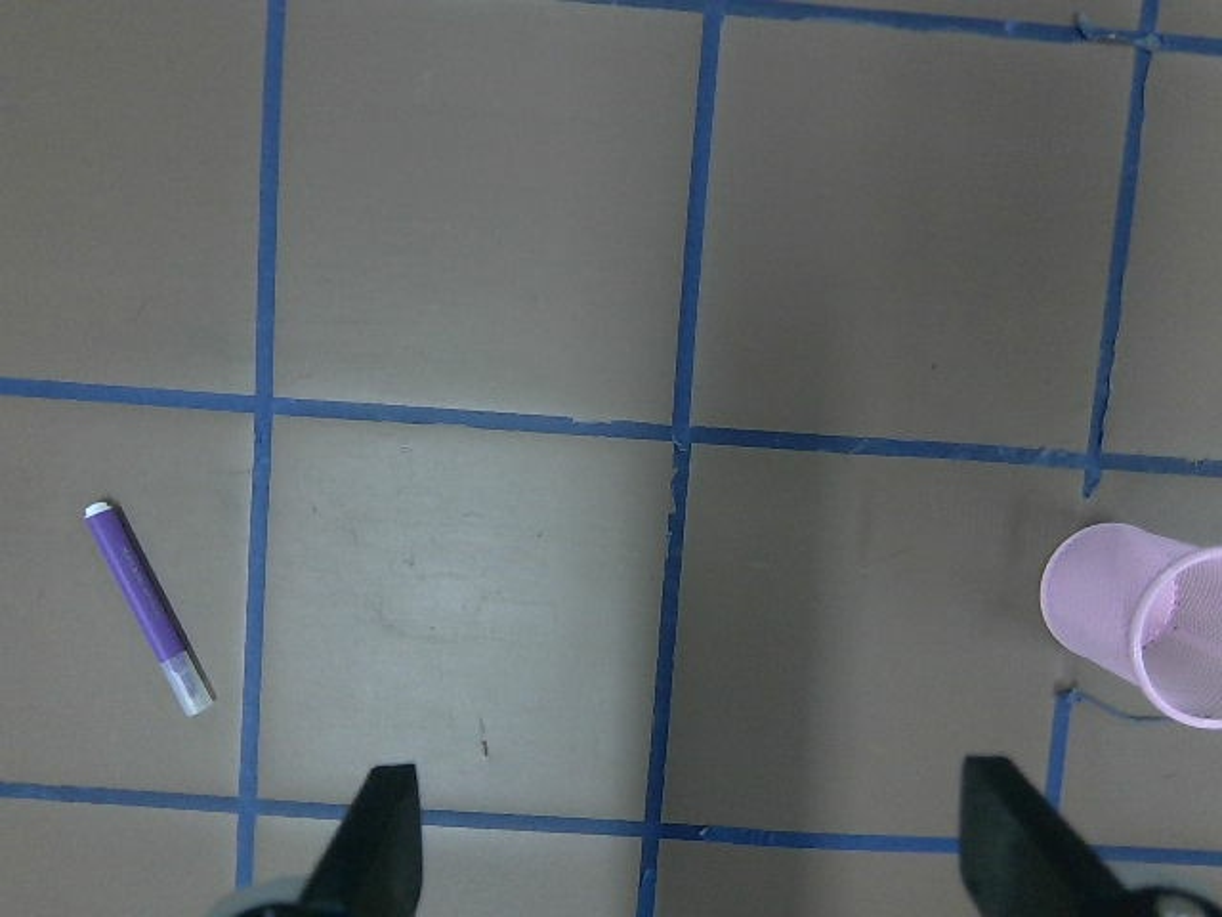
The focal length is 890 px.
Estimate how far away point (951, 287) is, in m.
0.506
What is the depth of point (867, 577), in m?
0.520
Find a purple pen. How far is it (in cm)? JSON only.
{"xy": [104, 520], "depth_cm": 50.4}
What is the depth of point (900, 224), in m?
0.502
